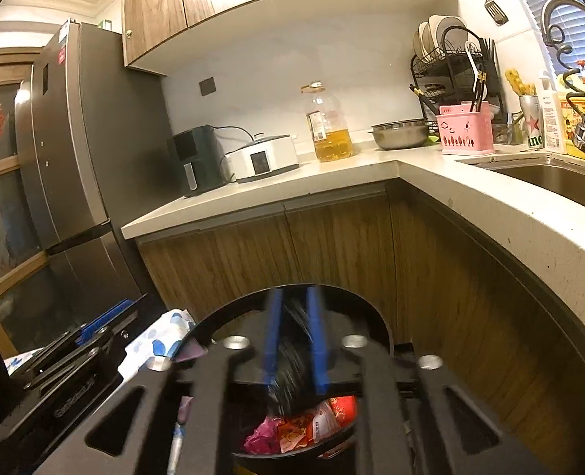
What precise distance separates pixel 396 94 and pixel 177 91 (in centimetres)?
117.0

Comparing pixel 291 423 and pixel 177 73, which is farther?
pixel 177 73

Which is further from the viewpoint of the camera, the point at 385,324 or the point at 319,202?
the point at 319,202

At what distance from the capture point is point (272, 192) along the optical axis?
2.225ft

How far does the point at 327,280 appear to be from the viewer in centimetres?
77.6

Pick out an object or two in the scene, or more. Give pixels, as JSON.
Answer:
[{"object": "blurred black bag", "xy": [292, 369]}]

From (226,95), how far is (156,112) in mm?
388

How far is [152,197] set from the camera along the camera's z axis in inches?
39.46

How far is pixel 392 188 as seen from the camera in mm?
639

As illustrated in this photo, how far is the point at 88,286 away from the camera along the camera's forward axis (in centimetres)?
80.3

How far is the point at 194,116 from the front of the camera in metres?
1.15

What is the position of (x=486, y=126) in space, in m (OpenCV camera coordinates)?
(0.477, -0.271, 0.424)

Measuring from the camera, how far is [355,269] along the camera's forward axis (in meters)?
0.75

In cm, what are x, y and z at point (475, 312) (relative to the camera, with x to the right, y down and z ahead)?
(29.4, 12.1, 30.4)

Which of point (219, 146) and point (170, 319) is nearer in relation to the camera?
point (170, 319)

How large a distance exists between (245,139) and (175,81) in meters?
0.59

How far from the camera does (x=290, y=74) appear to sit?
3.347 feet

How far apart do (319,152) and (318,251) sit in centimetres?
44.9
